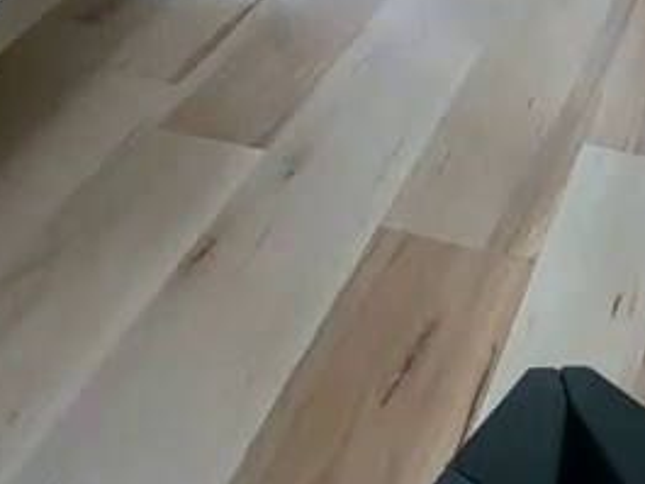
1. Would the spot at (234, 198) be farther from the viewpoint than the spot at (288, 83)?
No
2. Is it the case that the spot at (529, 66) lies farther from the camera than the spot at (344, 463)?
Yes
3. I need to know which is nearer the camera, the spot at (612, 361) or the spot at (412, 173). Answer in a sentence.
Comparing the spot at (612, 361) with the spot at (412, 173), the nearer to the camera is the spot at (612, 361).
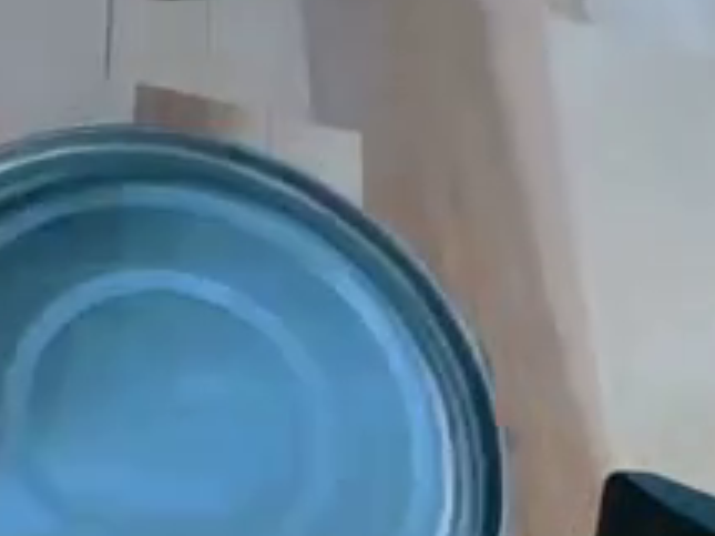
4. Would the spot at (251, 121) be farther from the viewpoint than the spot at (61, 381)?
Yes
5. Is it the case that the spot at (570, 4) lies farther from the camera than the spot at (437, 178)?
Yes
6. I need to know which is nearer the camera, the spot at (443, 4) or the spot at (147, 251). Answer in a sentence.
Comparing the spot at (443, 4) with the spot at (147, 251), the nearer to the camera is the spot at (147, 251).
